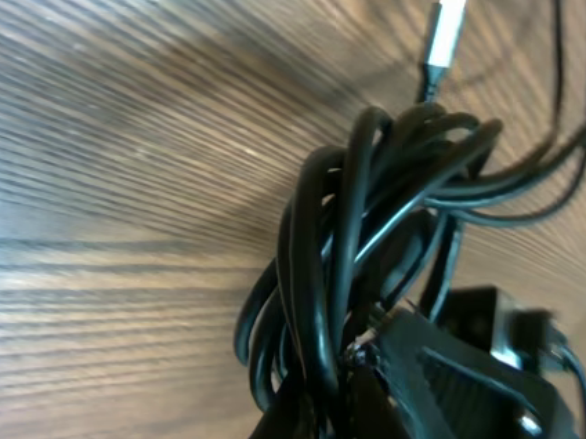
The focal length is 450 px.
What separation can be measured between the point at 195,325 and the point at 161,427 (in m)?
0.07

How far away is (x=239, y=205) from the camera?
0.20m

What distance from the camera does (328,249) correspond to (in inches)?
3.73

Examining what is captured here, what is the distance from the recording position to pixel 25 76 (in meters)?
0.13

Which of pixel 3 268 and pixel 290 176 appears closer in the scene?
pixel 3 268

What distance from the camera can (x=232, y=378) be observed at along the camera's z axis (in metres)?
0.27

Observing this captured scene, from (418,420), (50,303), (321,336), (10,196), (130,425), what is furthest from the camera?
(130,425)

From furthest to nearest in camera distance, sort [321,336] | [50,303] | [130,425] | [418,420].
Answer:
[130,425], [50,303], [418,420], [321,336]

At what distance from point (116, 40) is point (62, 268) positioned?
3.31 inches

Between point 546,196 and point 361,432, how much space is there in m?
0.38

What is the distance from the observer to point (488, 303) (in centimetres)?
21.2

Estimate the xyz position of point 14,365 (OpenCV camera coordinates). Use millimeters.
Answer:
(-107, 56, 183)

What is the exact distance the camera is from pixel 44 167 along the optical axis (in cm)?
14.9

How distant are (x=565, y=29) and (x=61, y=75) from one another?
269 millimetres

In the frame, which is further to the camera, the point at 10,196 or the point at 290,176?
the point at 290,176

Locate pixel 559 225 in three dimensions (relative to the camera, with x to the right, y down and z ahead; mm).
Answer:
(265, 6, 421)

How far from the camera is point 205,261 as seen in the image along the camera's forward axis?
205 mm

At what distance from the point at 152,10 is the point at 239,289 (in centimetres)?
13.2

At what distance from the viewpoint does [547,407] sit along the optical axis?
5.80 inches

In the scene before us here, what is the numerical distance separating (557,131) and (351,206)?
0.30 metres

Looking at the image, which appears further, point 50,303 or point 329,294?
point 50,303

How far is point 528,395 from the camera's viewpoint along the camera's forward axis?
0.484 ft

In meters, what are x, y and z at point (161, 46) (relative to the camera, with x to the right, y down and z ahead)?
(-0.041, -0.055, 0.146)
